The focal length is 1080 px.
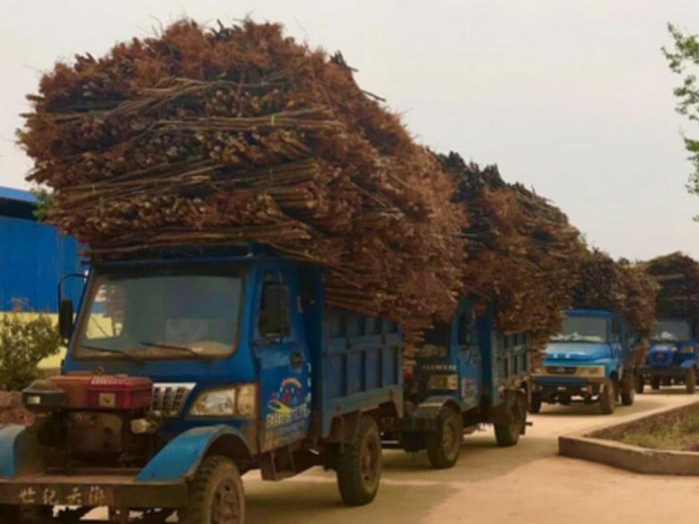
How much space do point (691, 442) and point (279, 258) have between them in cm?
859

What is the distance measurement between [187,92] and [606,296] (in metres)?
17.6

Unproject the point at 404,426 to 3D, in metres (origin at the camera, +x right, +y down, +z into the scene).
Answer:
(0.65, 1.97, 12.91)

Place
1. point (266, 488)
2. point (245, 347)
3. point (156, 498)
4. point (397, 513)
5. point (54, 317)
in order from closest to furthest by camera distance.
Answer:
point (156, 498) → point (245, 347) → point (397, 513) → point (266, 488) → point (54, 317)

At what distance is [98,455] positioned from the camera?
783 cm

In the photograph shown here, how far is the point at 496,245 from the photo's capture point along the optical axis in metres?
15.1

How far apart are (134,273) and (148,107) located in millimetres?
1470

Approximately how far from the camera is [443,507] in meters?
10.5

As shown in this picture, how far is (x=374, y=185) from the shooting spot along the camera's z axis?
33.1 ft

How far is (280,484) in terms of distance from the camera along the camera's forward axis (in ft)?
40.3

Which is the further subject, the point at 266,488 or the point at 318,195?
the point at 266,488

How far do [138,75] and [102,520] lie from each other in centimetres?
388

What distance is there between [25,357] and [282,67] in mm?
11112

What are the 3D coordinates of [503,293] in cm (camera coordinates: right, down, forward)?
(218, 44, 1539)

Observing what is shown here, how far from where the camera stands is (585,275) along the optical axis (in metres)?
25.1

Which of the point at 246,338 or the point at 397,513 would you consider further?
the point at 397,513

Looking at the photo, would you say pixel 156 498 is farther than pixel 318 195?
No

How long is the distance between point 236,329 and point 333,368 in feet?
5.75

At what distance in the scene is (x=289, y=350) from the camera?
9151 mm

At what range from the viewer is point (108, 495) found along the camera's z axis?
282 inches

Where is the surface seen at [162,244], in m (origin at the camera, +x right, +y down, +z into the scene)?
(-1.55, -0.15, 8.86)

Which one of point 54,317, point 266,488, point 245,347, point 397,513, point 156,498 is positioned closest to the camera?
point 156,498

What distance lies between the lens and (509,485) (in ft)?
39.9
